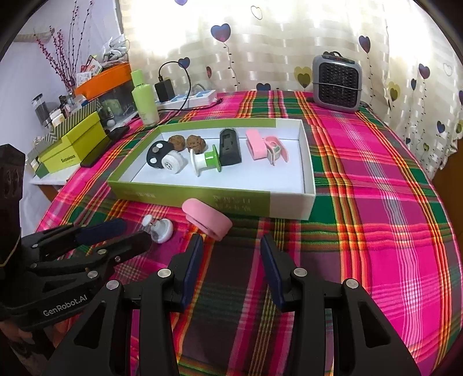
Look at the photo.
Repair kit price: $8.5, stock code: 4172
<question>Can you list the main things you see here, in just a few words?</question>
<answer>Table, chairs, boxes, small objects, black gripper parts</answer>
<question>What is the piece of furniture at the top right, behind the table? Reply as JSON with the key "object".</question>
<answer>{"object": "chair"}</answer>
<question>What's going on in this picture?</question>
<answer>Black mechanical parts reach in over a reddish table that holds an open container of small items, with a few loose objects nearby and chairs behind.</answer>
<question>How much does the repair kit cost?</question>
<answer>The repair kit costs $8.5.</answer>
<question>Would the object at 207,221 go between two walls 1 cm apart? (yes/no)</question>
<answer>no</answer>
